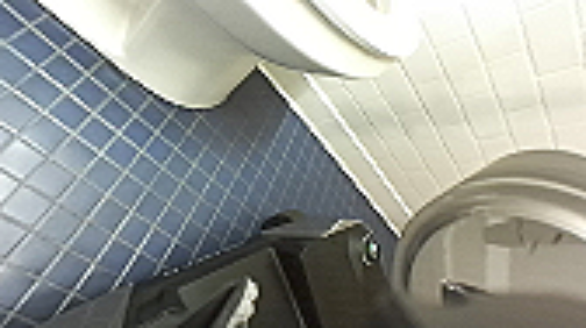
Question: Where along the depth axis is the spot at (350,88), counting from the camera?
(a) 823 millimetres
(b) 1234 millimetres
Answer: (a) 823 millimetres

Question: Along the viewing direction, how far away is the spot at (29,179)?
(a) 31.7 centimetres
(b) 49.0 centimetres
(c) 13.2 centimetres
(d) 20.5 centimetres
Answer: (b) 49.0 centimetres

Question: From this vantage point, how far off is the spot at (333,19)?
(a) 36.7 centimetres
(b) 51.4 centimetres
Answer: (a) 36.7 centimetres

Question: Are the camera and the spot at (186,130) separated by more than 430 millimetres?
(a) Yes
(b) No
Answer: (a) Yes

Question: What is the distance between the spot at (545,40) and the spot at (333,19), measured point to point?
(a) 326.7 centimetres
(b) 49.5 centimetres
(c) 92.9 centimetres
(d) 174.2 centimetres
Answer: (b) 49.5 centimetres

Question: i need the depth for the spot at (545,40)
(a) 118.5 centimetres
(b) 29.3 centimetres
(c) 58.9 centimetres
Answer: (c) 58.9 centimetres

